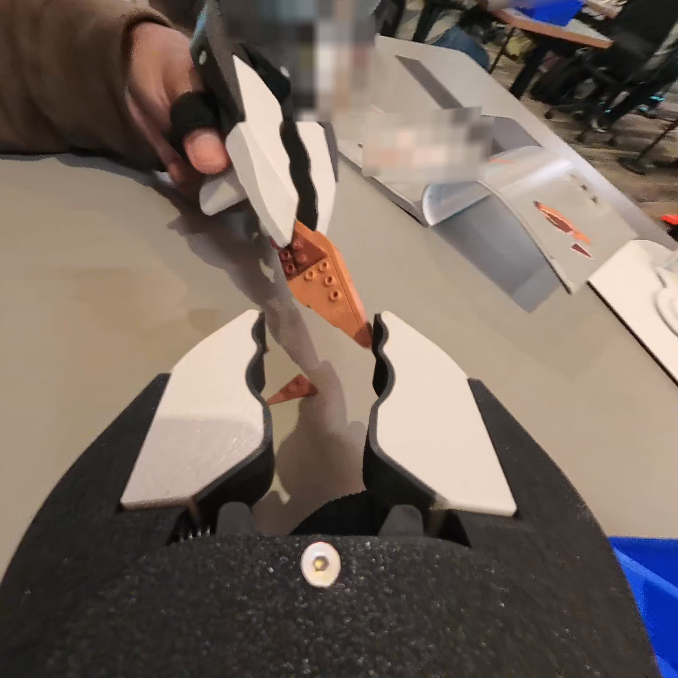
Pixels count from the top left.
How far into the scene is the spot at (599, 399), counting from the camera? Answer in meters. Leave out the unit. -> 0.251
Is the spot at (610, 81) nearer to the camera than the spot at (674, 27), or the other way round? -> spot at (674, 27)
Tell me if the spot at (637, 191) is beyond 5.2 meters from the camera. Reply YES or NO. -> NO
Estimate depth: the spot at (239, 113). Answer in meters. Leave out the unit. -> 0.143
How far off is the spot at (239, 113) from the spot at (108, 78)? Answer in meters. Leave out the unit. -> 0.136
